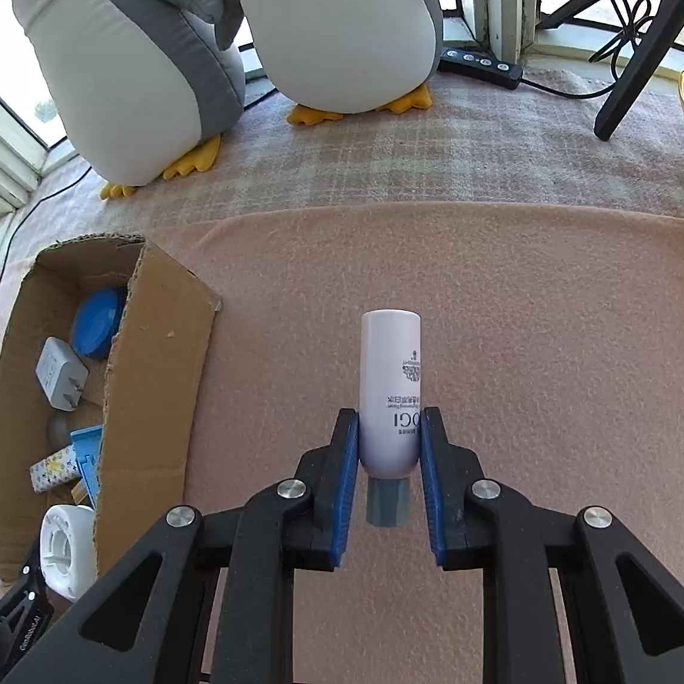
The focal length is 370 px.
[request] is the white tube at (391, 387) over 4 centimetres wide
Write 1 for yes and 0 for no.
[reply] 0
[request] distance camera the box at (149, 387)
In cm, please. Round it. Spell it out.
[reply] Fourteen centimetres.
